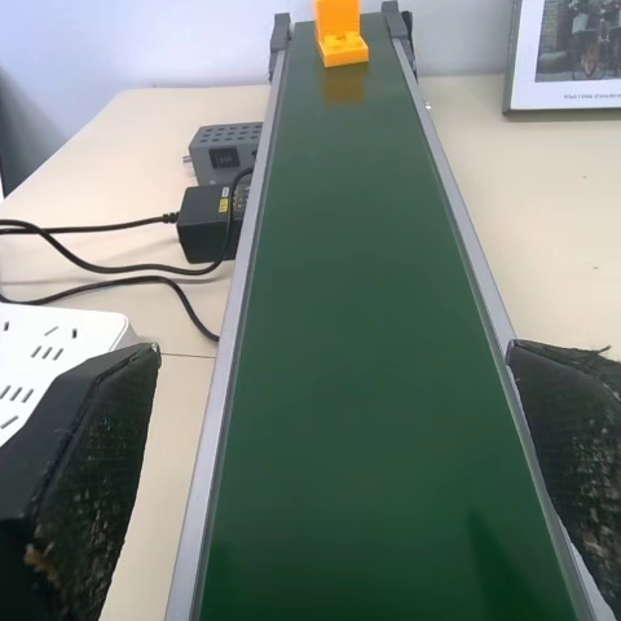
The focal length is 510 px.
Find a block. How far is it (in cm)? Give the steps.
Location: (340, 30)
Endpoints: (316, 35), (360, 28)
Apparent size = sqrt((360 - 316)**2 + (35 - 28)**2) = 45 px
Real size ~ 3.6 cm
Distance from the camera = focal length * real size / apparent size = 510 * 3.6 / 45 = 40.8 cm
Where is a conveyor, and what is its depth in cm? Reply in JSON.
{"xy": [364, 335], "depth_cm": 17.5}
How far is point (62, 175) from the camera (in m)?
0.487
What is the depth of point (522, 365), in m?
0.094
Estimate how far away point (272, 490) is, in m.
0.138
